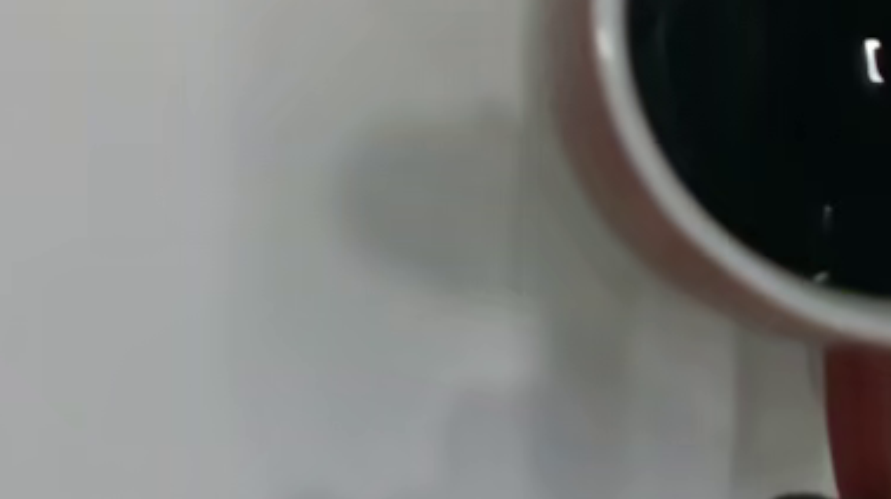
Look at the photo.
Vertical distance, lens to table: 27 centimetres
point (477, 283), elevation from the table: 0 centimetres
